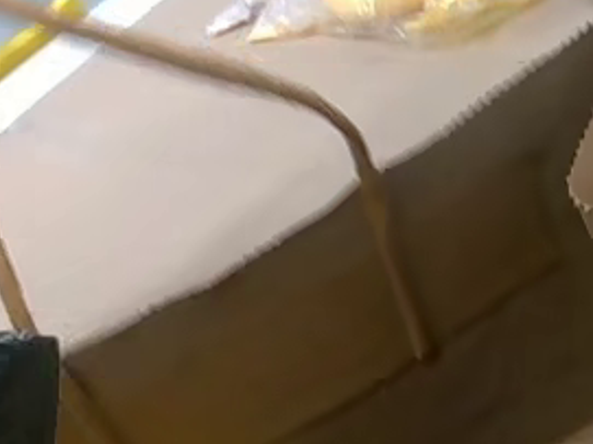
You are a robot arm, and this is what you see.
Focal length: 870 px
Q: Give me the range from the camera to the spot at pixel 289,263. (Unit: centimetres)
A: Roughly 23.1 centimeters
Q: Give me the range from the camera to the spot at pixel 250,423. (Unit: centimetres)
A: Roughly 25.3 centimeters
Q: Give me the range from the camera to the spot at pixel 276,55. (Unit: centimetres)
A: Roughly 58.0 centimeters
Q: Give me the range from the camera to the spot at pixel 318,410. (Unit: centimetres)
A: Roughly 25.8 centimeters
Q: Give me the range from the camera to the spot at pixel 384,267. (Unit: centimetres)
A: Roughly 23.4 centimeters
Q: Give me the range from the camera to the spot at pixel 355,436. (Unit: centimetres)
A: Roughly 26.6 centimeters
